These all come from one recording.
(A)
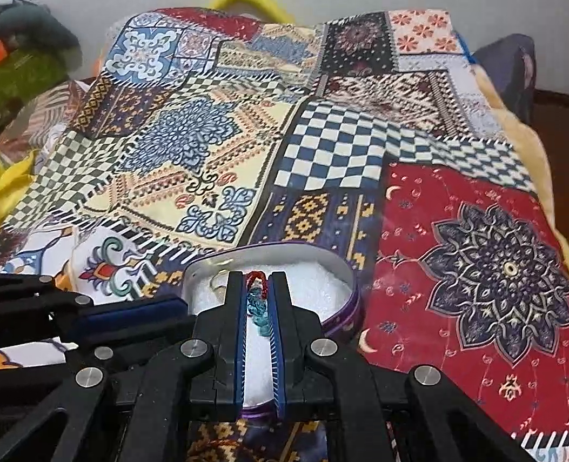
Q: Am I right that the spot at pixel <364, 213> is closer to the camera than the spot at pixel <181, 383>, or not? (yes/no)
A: No
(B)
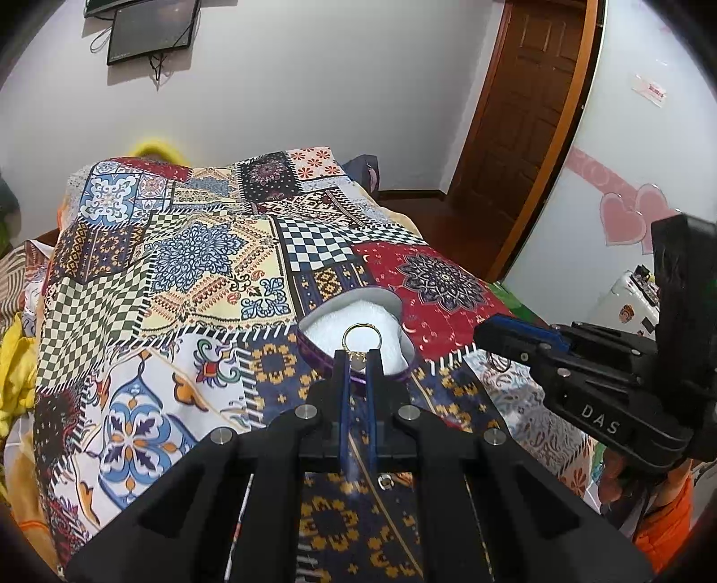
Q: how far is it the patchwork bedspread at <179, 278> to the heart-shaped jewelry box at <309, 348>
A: It's about 17.7 cm.
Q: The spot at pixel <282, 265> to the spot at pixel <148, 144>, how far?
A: Approximately 118.6 cm.
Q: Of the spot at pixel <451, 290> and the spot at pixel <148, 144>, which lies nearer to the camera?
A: I'd say the spot at pixel <451, 290>.
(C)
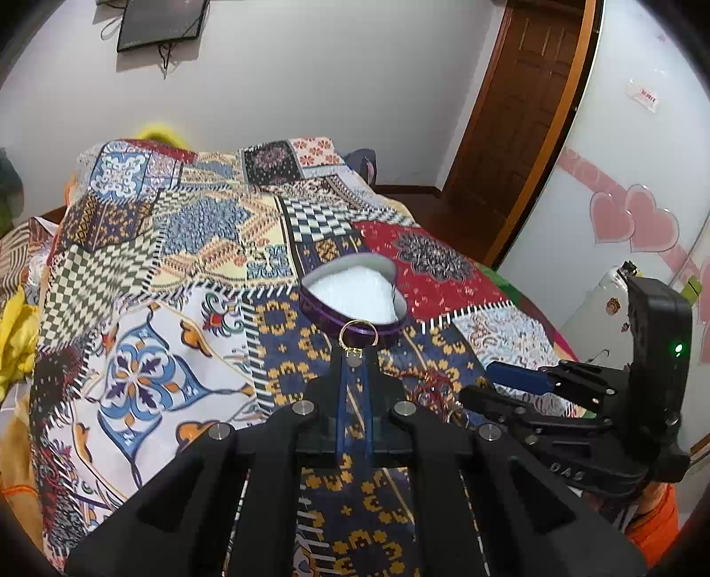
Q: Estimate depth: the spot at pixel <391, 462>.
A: 6.6 cm, roughly.
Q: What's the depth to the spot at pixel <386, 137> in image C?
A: About 158.9 cm.
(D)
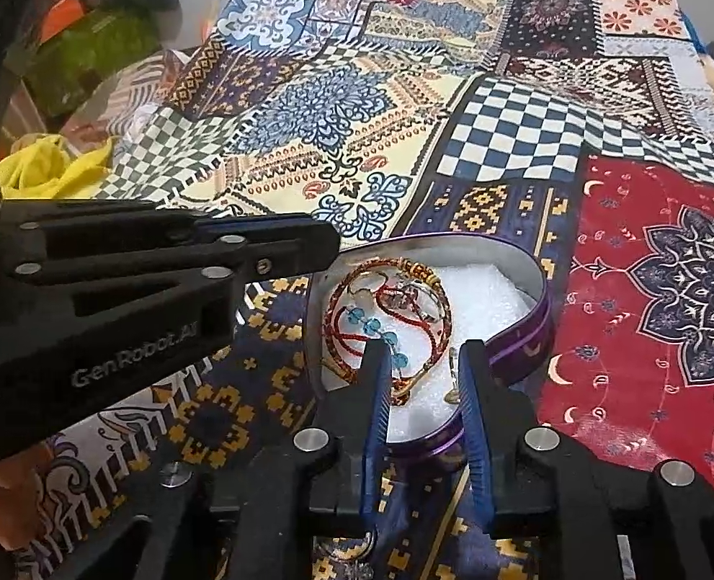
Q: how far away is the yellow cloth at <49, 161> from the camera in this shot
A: Maybe 58.4 cm.
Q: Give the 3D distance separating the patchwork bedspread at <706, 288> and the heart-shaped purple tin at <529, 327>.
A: About 9.6 cm, straight-line.
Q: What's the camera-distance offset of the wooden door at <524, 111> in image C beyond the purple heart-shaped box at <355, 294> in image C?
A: That's about 101.3 cm.
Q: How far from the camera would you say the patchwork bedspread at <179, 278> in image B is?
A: 25.9 cm, roughly.
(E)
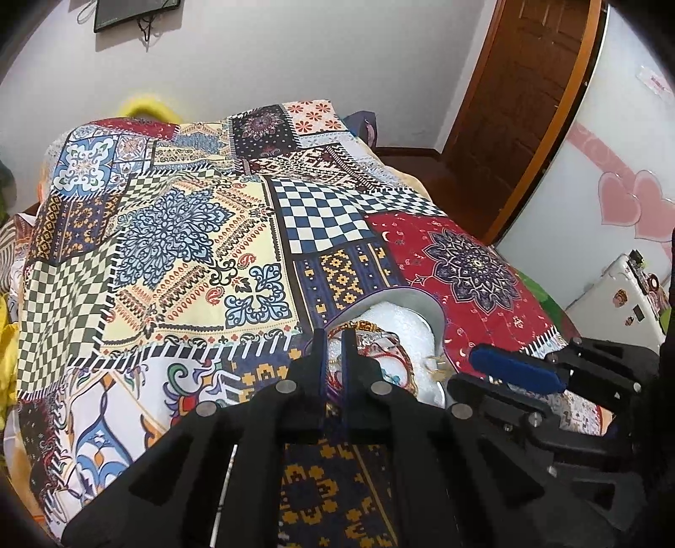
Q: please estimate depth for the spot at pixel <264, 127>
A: About 51.5 cm.
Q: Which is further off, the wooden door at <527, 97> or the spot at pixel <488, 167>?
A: I think the spot at pixel <488, 167>.
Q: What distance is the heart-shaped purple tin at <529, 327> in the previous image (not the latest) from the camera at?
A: The heart-shaped purple tin at <529, 327> in the previous image (not the latest) sits about 14.7 cm away.
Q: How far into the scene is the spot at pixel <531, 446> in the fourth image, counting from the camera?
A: The depth is 7.4 cm.
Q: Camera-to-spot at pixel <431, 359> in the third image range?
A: Looks like 23.0 cm.
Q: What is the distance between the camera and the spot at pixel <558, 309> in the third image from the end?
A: Somewhere near 92.3 cm.
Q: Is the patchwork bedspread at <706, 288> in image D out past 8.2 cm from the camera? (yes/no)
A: Yes
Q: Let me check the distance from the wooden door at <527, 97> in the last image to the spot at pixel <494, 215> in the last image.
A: Straight line: 87.1 cm.
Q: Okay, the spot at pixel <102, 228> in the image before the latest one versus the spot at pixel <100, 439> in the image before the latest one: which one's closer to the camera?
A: The spot at pixel <102, 228> in the image before the latest one is the nearer one.
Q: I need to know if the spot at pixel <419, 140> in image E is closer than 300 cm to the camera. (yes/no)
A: Yes
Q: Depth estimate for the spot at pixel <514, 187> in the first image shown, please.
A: It's roughly 24.6 cm from the lens.
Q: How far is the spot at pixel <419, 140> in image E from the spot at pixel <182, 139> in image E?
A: About 180.5 cm apart.
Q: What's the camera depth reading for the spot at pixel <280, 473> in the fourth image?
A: Depth: 7.3 cm.
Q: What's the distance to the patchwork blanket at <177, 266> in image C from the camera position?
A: Roughly 25.1 cm.
